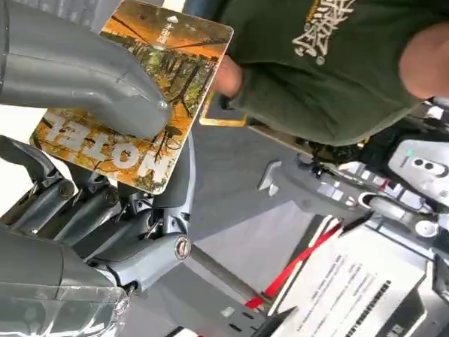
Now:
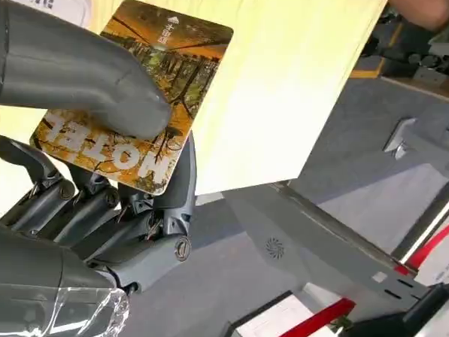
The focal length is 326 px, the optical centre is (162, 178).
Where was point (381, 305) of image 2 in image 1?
out of view
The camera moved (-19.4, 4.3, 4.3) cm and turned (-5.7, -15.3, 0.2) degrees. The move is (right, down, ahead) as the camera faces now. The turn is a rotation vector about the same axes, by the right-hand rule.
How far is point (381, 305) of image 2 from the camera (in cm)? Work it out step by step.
Match in image 1: out of view, so can't triangulate
Depth ≈ 107.6 cm
